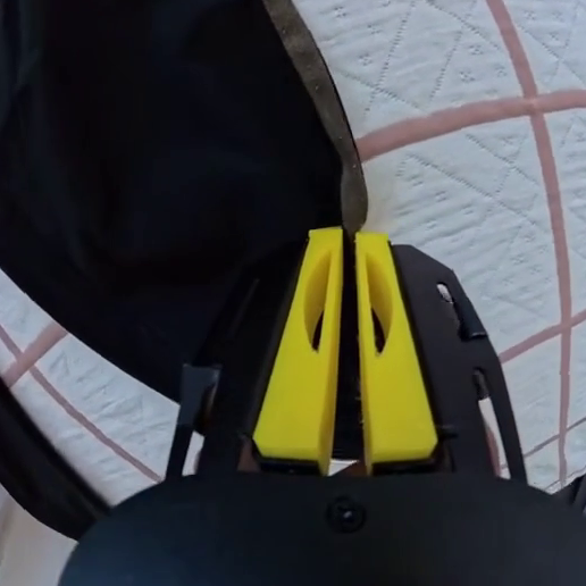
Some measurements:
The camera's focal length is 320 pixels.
### Point [484, 211] vs point [382, 437], which is nearer the lens? Format: JSON
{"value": "point [382, 437]"}

### Using depth, how far is point [483, 13] from point [140, 404] in cm? Format: JSON
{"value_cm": 31.2}

### what depth is point [140, 404] at
Give it in cm. Format: JSON
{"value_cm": 20.0}

### What's the distance to point [115, 266] from the camera position in cm? Format: JSON
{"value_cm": 15.9}

### How far away does point [94, 401] sit from the point where this was shot in cm? Format: JSON
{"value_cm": 19.9}

### What's the camera depth reading for point [483, 13] in cm? Format: JSON
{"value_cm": 10.5}

### Kindly provide the distance between point [484, 211] and point [94, 401]. Give it in cm. Format: JSON
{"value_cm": 28.0}

### Depth estimate for point [211, 229], please. Give it in cm. Format: JSON
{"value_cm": 15.1}

